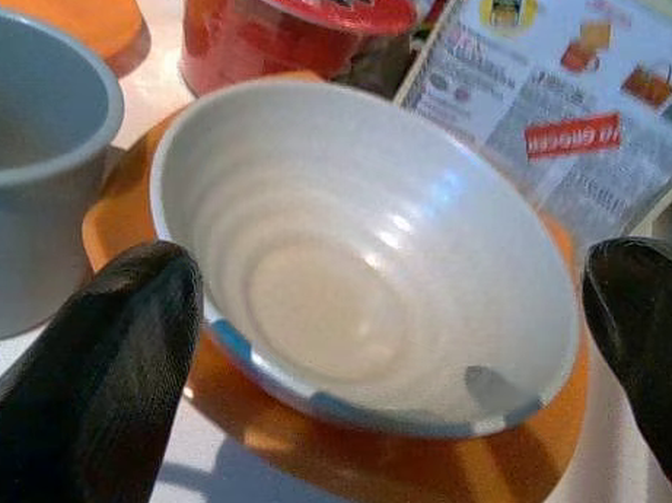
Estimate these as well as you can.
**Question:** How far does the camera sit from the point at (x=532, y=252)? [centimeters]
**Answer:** 22.8 centimeters

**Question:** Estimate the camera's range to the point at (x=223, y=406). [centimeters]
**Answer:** 15.5 centimeters

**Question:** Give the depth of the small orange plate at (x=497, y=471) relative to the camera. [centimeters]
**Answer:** 16.9 centimeters

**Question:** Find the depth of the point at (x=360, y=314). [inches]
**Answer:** 9.0 inches

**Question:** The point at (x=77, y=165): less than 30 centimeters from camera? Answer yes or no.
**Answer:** yes

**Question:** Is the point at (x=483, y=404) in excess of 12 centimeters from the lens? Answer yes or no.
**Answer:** yes

